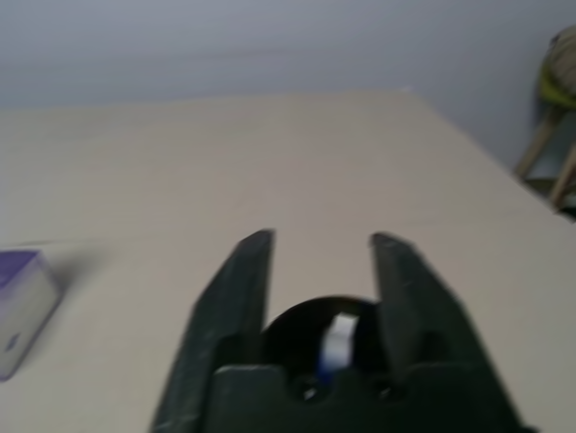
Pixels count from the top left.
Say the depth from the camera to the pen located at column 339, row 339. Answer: 198 millimeters
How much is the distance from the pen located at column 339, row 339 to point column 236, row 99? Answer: 832 millimeters
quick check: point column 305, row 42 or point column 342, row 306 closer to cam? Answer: point column 342, row 306
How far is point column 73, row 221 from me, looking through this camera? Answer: 480 millimeters
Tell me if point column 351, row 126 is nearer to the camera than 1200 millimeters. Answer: yes
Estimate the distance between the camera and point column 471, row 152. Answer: 617 millimeters
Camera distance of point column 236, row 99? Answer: 928 millimeters
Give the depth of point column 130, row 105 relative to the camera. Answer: 918 millimeters
